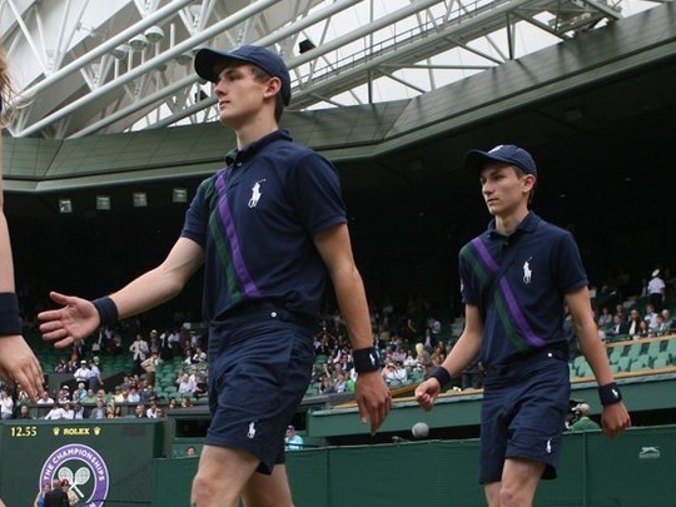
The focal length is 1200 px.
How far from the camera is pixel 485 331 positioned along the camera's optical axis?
17.7 feet

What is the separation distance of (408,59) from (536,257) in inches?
1031

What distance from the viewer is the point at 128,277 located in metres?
45.3

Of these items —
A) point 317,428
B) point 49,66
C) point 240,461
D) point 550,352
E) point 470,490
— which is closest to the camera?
point 240,461

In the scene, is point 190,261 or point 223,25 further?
point 223,25

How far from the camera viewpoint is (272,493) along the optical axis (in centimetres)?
398

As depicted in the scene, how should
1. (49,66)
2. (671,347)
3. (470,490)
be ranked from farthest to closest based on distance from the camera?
(49,66) > (671,347) > (470,490)

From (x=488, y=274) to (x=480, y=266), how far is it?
0.21 ft

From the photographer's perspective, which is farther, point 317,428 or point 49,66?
point 49,66

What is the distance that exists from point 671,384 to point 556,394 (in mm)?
15444

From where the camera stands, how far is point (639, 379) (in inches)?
803

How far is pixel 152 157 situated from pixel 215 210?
31.9 meters

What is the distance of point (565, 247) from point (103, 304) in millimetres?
2306

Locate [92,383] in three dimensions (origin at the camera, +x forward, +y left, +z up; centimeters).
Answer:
(3289, 684, -361)

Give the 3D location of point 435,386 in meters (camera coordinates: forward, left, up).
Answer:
(5.23, -0.42, -0.58)

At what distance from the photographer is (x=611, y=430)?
518 cm

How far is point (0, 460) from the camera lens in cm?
2647

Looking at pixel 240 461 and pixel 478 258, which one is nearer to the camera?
pixel 240 461

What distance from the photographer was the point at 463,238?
40092 millimetres

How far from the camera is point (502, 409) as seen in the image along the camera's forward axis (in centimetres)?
507

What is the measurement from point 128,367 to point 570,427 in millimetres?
22119

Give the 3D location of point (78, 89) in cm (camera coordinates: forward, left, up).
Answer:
(3715, 806, 509)

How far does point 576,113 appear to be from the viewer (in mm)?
29715
